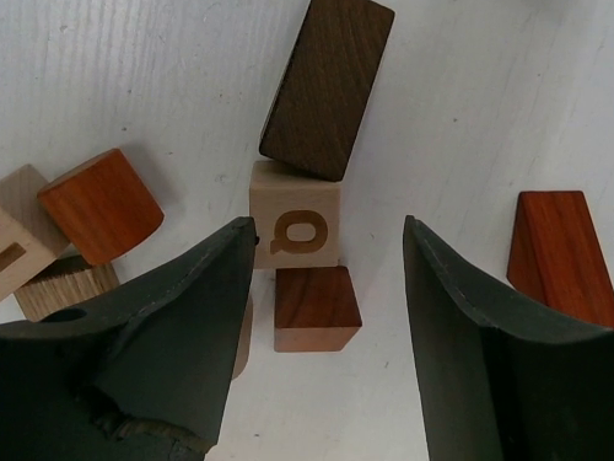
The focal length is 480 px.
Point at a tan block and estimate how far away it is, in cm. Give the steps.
Pixel: (294, 208)
Opposite edges: (294, 171), (294, 267)
Size in pixels = 267 - 171 = 96 px
Real size ≈ 3.3 cm
Depth = focal length × real size / size in pixels = 480 × 3.3 / 96 = 16.5 cm
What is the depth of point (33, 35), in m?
0.159
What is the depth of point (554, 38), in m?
0.183
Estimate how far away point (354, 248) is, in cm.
20.0
